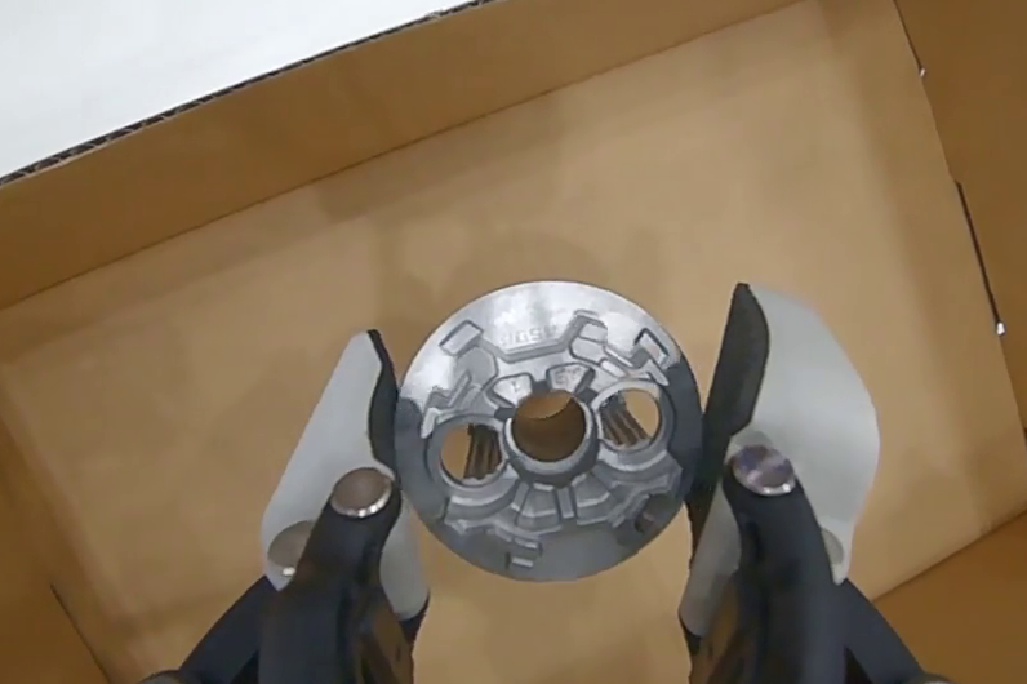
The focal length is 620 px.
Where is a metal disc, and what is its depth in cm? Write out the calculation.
Pixel: (548, 452)
Endpoints: (547, 281), (547, 578)
Size in pixels = 578 − 281 = 297 px
Physical size ≈ 5.3 cm
Depth = focal length × physical size ÷ size in pixels = 620 × 5.3 ÷ 297 = 11.1 cm
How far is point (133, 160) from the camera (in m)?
0.113
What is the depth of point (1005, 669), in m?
0.170
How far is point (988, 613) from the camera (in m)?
0.189
